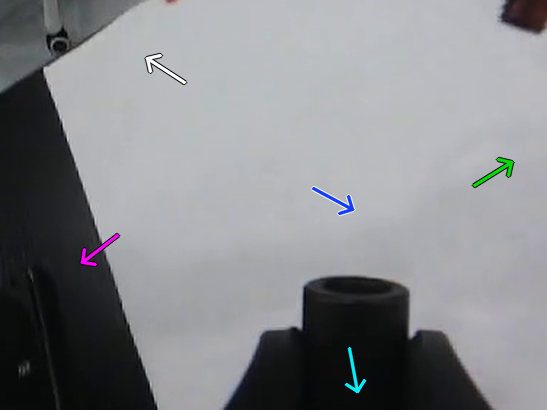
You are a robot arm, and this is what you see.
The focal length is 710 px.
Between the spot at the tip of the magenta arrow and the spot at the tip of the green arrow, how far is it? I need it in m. 0.295 meters.
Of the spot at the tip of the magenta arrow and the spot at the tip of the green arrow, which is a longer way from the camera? The spot at the tip of the magenta arrow.
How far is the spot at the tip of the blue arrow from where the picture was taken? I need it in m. 0.431 meters.
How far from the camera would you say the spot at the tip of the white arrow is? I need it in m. 0.592 meters.
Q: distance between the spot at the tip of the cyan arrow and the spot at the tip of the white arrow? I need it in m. 0.521 meters.
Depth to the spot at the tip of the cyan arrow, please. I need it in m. 0.105 meters.
